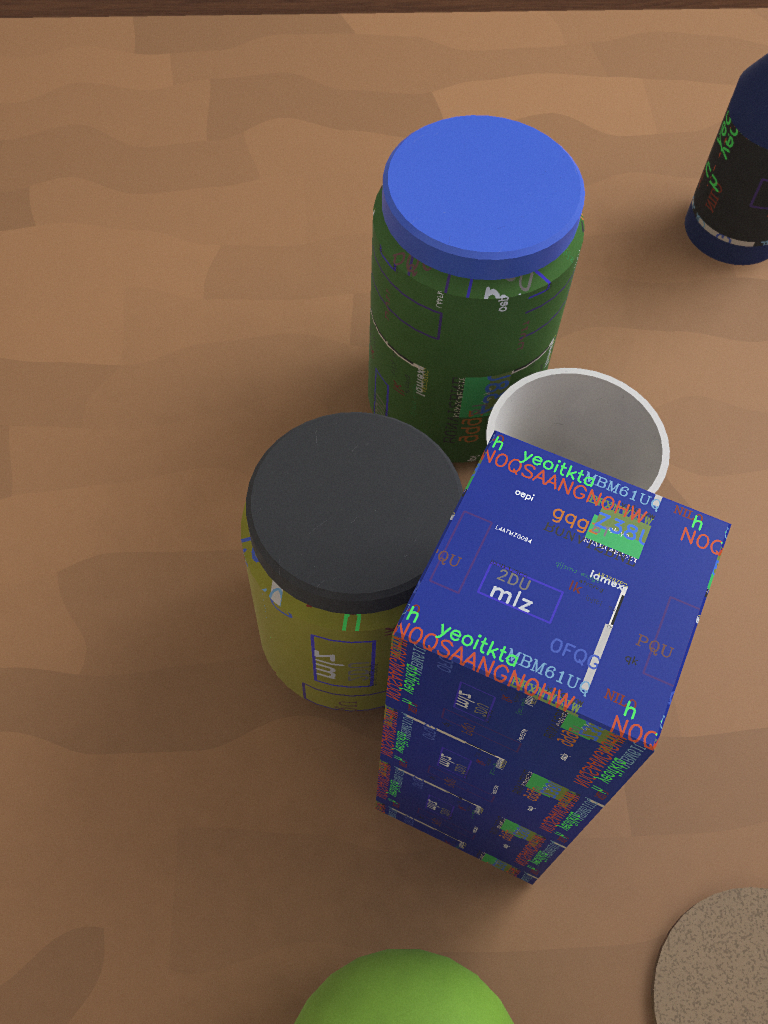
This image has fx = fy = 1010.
The camera sees the point at (535, 855) at a depth of 37.0 cm.
The jar at (342, 548) appears at a camera distance of 35.4 cm.
The z-distance from the camera to the box at (539, 654) is 25.6 cm.
